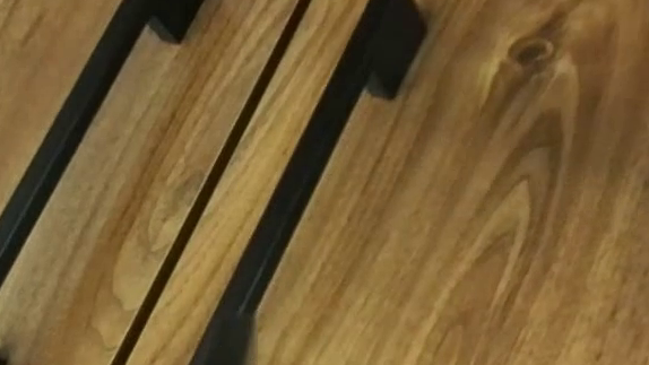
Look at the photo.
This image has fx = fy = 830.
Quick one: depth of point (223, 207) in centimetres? 32.6
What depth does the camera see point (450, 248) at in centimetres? 28.9
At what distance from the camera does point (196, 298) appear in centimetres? 31.3
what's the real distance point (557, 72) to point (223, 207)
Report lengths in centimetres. 13.5
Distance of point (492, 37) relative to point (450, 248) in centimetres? 8.5
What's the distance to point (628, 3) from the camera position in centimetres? 30.8
